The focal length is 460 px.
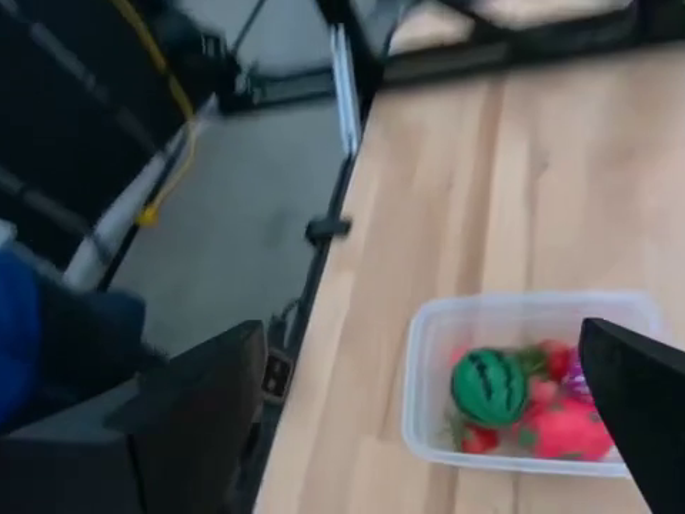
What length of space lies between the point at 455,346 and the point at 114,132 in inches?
88.42

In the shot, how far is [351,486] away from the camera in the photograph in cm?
39.9

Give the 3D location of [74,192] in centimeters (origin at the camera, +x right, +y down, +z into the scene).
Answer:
(-119.4, -29.1, 216.0)

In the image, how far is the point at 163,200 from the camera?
7.196 feet

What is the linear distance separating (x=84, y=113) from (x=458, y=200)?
2.101 m

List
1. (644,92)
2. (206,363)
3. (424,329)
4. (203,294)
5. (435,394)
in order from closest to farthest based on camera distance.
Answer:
1. (206,363)
2. (424,329)
3. (435,394)
4. (644,92)
5. (203,294)

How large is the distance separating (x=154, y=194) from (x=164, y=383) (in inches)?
93.95

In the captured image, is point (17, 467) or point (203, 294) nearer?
point (17, 467)

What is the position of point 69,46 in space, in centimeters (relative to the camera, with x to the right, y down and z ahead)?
(-111.8, -86.6, 198.2)

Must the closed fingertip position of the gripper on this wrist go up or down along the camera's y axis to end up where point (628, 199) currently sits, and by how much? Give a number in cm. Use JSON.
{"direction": "up", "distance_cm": 7.4}

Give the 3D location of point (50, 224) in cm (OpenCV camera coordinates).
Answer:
(-127.2, -14.0, 211.5)

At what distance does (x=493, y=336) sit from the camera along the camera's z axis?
1.259ft

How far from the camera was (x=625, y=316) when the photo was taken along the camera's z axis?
0.312 meters

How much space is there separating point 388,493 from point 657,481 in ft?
1.129

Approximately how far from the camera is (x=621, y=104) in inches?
18.63

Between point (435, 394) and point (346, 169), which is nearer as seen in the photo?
point (435, 394)

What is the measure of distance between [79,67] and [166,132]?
0.470 metres

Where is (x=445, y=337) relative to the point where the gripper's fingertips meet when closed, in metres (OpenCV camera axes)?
(0.070, 0.049, 0.279)

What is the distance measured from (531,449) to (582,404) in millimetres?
49

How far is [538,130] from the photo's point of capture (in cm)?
50.4

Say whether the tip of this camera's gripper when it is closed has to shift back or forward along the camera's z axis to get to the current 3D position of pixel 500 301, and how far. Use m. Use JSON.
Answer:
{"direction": "forward", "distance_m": 0.229}

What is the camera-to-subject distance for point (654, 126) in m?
0.444

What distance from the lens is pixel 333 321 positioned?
1.622 ft

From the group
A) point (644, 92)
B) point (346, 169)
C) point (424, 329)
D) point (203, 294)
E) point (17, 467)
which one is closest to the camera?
point (17, 467)

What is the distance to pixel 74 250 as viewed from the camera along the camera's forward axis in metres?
2.220

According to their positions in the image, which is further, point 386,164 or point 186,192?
point 186,192

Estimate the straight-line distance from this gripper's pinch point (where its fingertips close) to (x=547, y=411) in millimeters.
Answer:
261
